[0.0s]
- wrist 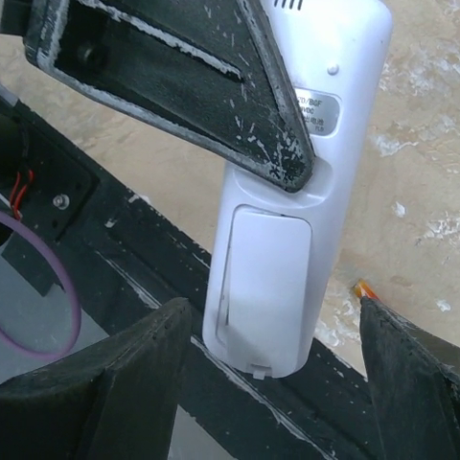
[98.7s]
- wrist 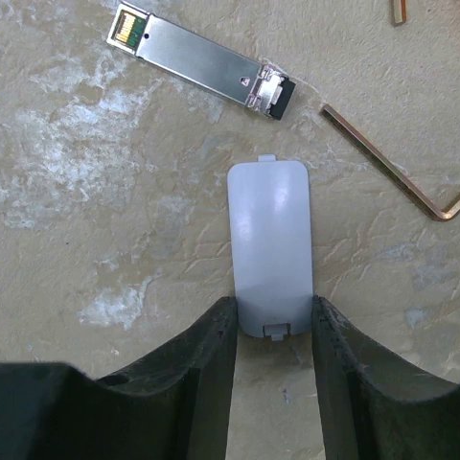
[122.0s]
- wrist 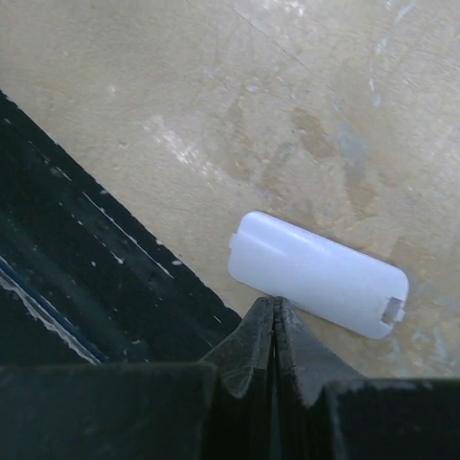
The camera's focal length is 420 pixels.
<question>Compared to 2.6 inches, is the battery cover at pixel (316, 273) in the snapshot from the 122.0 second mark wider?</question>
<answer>No</answer>
